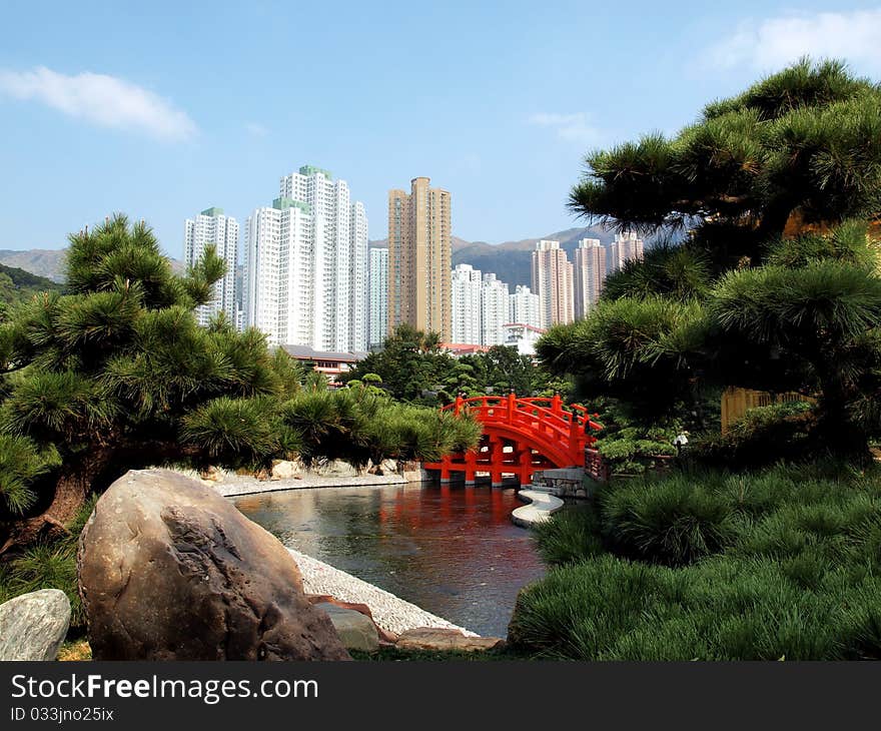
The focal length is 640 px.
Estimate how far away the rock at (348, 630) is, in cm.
363.3
